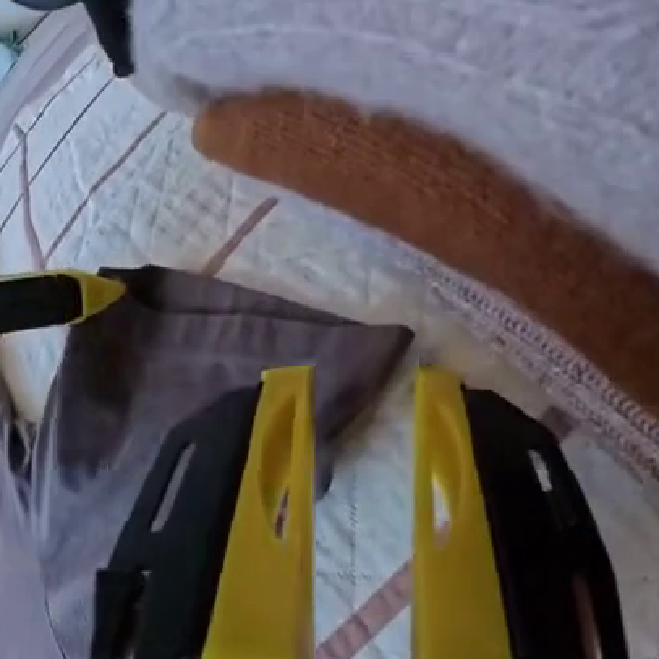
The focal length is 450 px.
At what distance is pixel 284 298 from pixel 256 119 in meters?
0.09

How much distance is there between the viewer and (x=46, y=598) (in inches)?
8.00

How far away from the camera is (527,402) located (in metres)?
0.14

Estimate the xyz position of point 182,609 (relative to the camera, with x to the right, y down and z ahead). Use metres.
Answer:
(-0.024, 0.042, 0.060)

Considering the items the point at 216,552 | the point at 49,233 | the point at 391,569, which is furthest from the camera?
the point at 49,233

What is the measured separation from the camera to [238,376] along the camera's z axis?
0.684ft

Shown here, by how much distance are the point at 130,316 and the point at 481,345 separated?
195 millimetres

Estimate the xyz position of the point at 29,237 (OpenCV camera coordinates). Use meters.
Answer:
(-0.289, -0.102, 0.393)

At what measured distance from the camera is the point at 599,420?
10.8 centimetres

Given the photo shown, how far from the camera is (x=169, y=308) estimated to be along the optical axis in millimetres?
248

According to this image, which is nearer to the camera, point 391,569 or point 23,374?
point 391,569

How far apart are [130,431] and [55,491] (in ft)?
0.21

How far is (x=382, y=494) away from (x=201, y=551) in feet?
0.32

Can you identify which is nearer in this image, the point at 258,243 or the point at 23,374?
the point at 258,243

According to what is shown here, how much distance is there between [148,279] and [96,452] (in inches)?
4.05

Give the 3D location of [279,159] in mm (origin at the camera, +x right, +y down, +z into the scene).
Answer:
(-16, -55, 143)

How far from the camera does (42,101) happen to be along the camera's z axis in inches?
22.96

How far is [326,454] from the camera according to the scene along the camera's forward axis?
0.552 ft

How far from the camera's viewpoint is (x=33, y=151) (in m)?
0.50

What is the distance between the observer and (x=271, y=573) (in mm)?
65

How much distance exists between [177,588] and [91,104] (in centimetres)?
55.1

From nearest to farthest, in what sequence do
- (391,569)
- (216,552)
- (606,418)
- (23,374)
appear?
(216,552) < (606,418) < (391,569) < (23,374)

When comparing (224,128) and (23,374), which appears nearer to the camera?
(224,128)
